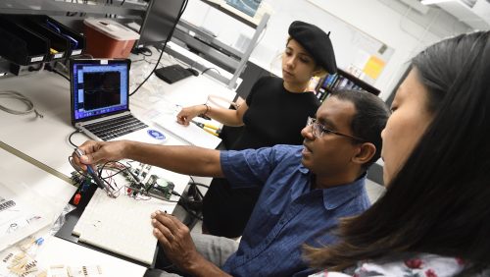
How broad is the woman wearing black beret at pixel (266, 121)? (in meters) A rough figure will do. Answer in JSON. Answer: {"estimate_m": 0.5}
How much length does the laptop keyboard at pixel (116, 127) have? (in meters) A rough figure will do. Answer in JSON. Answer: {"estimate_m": 0.2}
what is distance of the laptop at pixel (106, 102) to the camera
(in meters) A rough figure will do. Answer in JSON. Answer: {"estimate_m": 1.3}
